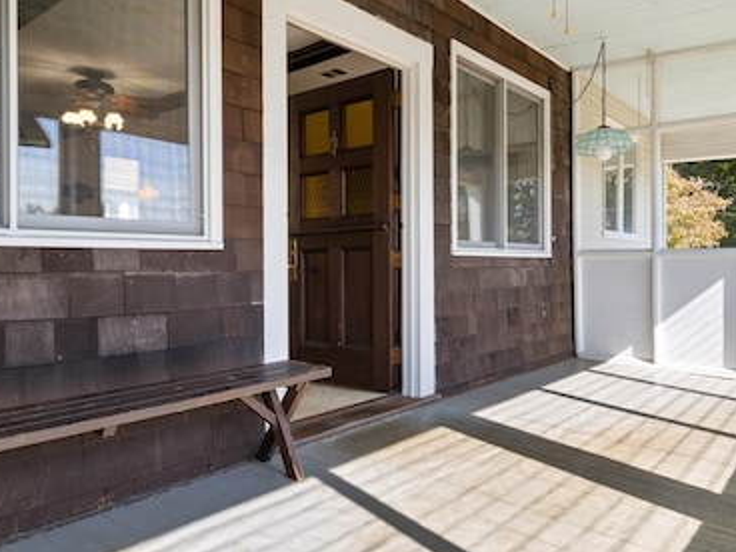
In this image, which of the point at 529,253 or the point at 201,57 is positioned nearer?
the point at 201,57

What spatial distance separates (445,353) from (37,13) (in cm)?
312

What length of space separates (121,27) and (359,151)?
2110 millimetres

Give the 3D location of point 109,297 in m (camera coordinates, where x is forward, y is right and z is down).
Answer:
(2.56, -1.04, 0.08)

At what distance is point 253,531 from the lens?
7.67 feet

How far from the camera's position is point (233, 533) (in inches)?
91.8

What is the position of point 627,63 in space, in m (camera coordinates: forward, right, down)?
(5.40, 2.57, -2.11)

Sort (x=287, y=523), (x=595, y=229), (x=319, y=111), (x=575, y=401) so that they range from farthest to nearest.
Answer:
1. (x=595, y=229)
2. (x=319, y=111)
3. (x=575, y=401)
4. (x=287, y=523)

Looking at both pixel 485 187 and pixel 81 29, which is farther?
pixel 485 187

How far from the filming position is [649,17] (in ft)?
14.4

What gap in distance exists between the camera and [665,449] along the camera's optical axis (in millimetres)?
3030

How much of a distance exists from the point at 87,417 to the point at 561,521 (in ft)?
5.92

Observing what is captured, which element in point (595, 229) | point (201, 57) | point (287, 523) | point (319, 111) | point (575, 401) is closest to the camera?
point (287, 523)

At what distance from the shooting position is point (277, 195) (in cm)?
317

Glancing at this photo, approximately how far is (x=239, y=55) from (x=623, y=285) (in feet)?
13.8

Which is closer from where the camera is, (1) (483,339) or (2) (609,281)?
(1) (483,339)

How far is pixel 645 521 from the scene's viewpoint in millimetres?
2231

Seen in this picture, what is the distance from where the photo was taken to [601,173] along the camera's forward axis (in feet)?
18.9

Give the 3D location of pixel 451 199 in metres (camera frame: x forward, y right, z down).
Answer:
(4.37, 0.65, -0.59)

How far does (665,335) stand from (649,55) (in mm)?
2684

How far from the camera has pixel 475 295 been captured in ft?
15.1

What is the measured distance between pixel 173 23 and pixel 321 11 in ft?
3.03

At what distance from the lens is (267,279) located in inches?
123
